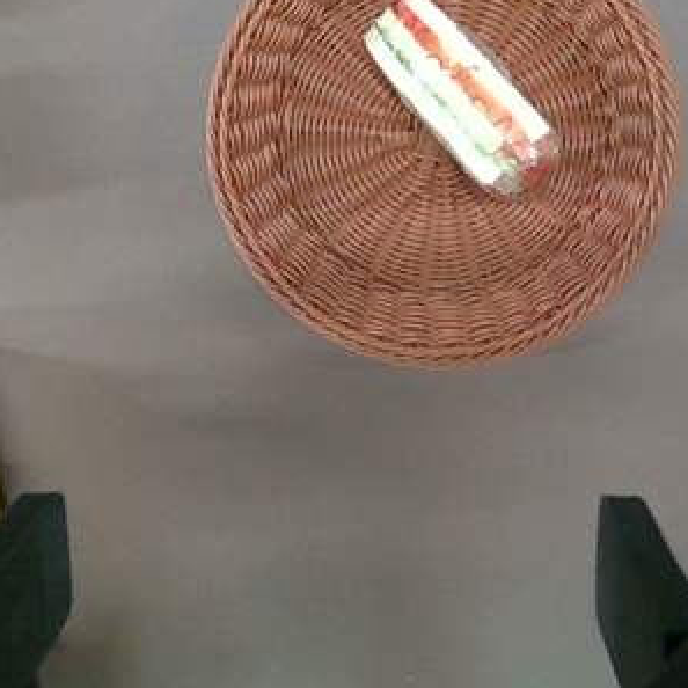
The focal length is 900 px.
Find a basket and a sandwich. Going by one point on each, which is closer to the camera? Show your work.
Basket: pixel (334, 235), depth ≈ 61.4 cm
Sandwich: pixel (459, 84), depth ≈ 50.9 cm
Depths: 50.9 < 61.4
Closer: sandwich
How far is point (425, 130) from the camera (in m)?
0.595
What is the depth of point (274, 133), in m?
0.599
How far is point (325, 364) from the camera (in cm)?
64.6
